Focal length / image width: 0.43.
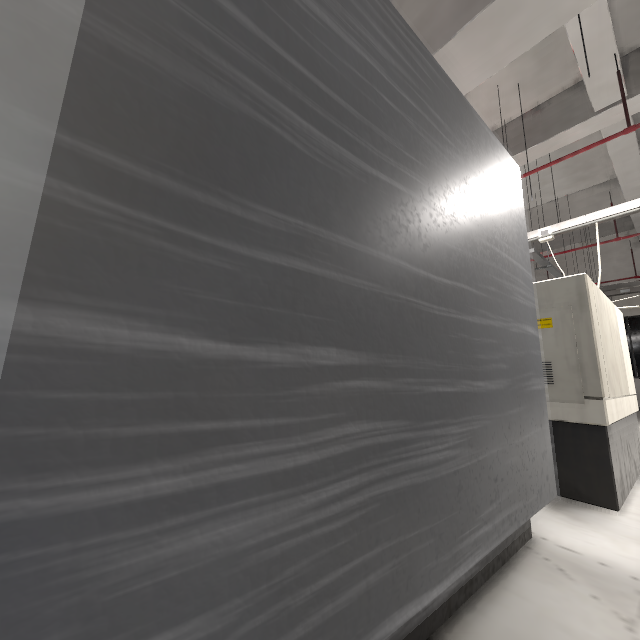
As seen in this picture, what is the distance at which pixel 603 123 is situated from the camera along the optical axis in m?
4.632

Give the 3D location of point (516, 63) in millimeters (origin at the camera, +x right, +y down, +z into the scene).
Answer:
(3017, -3938, 4494)

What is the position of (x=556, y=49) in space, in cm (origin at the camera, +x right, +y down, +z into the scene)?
(346.6, -396.4, 429.0)

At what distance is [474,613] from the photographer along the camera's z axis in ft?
3.836

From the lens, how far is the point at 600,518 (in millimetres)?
2017

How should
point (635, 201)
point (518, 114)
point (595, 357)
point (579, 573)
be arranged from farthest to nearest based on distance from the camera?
1. point (518, 114)
2. point (635, 201)
3. point (595, 357)
4. point (579, 573)

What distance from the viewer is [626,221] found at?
8795 mm

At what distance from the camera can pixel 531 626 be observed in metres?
1.115

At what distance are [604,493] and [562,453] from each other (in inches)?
12.77

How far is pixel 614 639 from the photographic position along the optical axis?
1.067 meters

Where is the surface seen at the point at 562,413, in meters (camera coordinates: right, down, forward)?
(1.989, 0.767, 2.401)

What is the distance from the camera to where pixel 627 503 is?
2.281 m

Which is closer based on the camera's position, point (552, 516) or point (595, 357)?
point (552, 516)

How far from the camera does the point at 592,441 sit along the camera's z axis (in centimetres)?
227.7

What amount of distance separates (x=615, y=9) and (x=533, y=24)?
271.3 centimetres

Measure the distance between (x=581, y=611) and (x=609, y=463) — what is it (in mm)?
1488

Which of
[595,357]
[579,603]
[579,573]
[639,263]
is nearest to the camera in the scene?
[579,603]

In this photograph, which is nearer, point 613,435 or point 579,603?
point 579,603

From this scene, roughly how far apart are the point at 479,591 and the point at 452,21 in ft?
13.992

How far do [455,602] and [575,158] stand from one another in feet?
28.173

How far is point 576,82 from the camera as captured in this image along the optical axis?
4.755 m

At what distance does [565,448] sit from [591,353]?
0.802m

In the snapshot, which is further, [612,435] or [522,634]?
[612,435]
